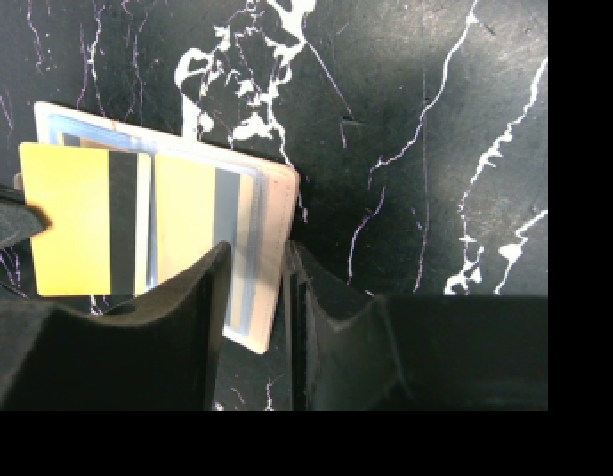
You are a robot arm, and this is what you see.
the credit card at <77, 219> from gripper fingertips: 9.1 cm
